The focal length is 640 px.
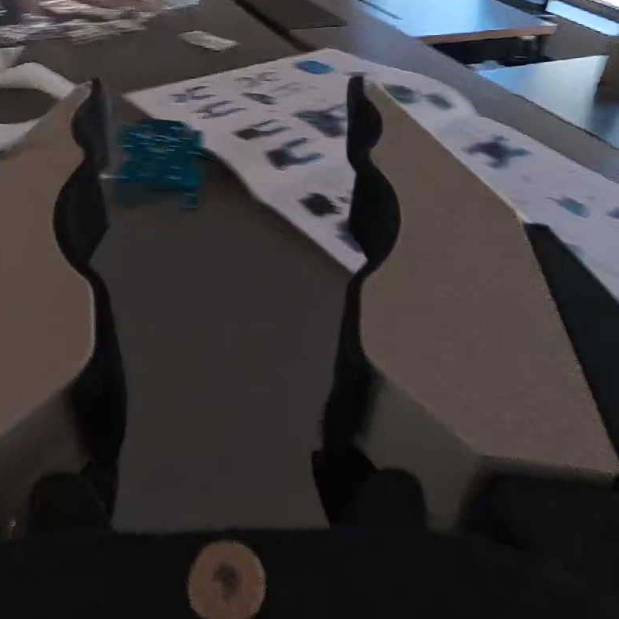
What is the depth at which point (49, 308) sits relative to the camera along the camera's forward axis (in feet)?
0.258

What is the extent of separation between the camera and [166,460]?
31.4 cm

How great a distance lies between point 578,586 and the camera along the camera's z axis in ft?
0.201

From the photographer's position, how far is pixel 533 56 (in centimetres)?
258.2

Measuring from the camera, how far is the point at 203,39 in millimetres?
698

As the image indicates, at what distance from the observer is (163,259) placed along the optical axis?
41.0 centimetres
